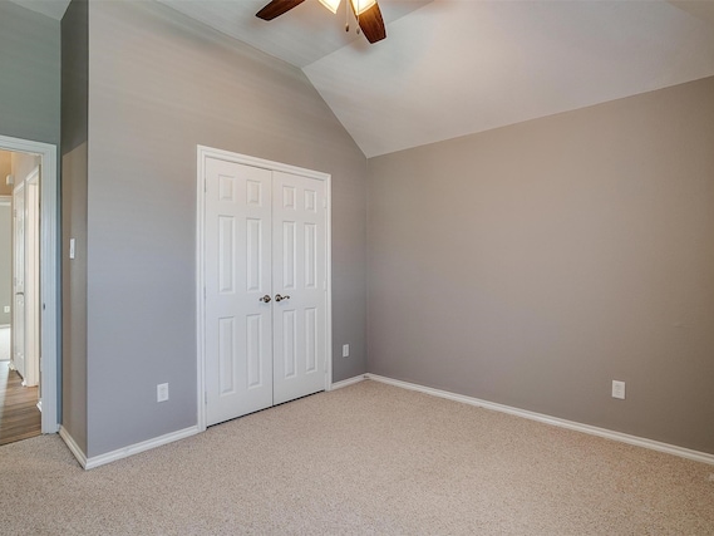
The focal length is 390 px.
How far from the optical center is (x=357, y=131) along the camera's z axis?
392 cm

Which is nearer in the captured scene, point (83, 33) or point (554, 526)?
point (554, 526)

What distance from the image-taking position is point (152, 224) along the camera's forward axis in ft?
8.41

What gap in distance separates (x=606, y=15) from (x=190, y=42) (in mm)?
2691

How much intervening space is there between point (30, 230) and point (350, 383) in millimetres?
3506

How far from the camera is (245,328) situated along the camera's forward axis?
3.14 meters

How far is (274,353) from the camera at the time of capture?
11.0 feet

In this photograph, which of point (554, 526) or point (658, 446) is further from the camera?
point (658, 446)

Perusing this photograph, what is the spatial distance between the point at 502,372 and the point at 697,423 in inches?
48.6

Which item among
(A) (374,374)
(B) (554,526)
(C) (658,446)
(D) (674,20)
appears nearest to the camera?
(B) (554,526)

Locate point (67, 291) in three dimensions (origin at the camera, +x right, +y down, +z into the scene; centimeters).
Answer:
(-201, 17, 266)

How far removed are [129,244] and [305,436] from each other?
1.76 meters

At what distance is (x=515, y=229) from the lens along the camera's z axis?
3210 millimetres

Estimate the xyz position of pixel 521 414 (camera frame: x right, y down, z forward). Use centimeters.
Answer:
(134, 119, 316)

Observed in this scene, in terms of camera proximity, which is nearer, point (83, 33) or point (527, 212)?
point (83, 33)

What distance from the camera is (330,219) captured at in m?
3.82

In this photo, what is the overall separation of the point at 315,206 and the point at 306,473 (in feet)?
7.54

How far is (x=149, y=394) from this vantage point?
2561 mm

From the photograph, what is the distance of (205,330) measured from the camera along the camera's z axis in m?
2.86

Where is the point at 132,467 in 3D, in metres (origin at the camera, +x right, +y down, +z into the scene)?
(-1.35, 1.20, 2.31)

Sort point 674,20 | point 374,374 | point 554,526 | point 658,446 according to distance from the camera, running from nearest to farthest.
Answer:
point 554,526, point 674,20, point 658,446, point 374,374

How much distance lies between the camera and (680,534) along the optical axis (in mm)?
1769

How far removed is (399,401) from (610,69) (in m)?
2.97
